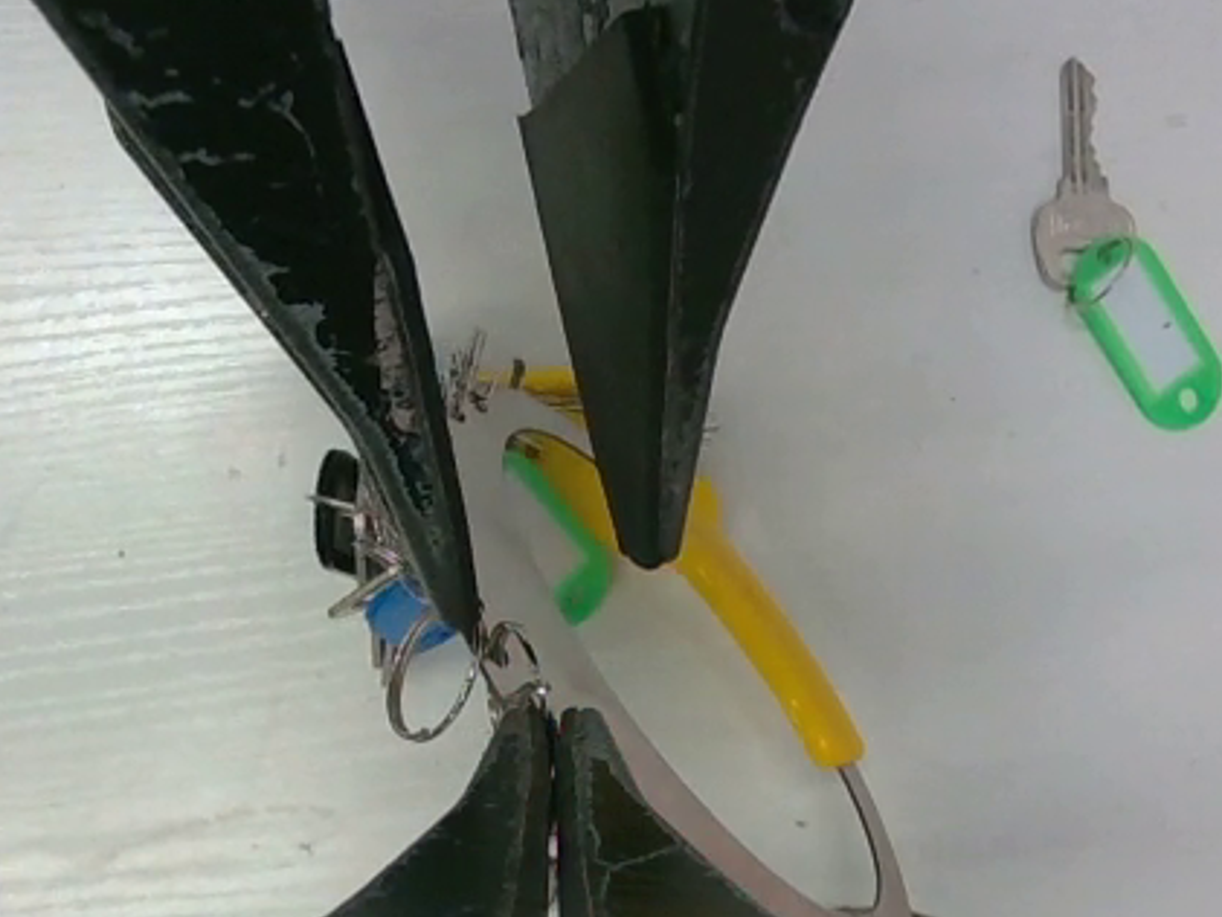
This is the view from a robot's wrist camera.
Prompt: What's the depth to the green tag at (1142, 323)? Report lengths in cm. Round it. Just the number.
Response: 26

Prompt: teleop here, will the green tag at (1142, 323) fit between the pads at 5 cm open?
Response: yep

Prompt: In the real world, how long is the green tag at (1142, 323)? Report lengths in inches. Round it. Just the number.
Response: 2

